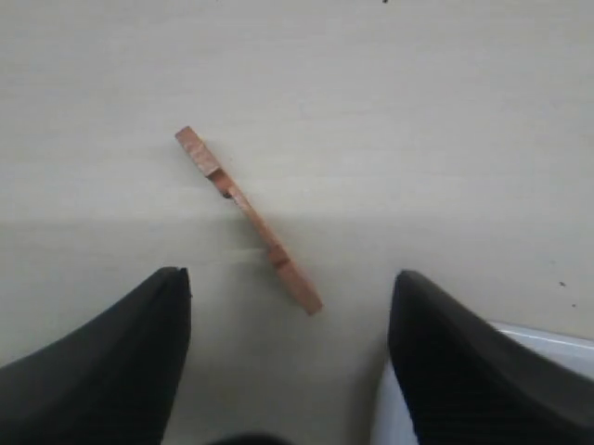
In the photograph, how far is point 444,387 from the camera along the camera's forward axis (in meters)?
0.09

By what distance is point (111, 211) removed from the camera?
17.1 centimetres

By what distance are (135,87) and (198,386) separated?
0.11m

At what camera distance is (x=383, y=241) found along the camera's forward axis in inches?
6.78

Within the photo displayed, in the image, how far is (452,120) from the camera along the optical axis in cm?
17.8

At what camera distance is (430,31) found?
182mm

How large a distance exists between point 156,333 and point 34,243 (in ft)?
0.34

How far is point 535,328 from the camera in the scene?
0.17 meters

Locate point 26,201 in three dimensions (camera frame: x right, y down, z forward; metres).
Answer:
(-0.100, 0.000, 0.171)

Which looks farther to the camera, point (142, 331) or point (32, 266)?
point (32, 266)

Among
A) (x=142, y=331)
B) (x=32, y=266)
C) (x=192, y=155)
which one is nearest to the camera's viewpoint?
(x=142, y=331)

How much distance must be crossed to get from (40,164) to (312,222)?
0.342 feet

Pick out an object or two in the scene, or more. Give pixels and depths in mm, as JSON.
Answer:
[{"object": "tray", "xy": [548, 339], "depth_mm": 166}]

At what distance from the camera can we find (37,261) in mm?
169

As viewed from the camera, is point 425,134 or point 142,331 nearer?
point 142,331

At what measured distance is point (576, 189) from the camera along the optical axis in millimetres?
176

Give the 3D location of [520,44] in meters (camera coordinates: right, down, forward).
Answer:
(0.089, -0.062, 0.182)

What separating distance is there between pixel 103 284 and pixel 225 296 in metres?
0.04
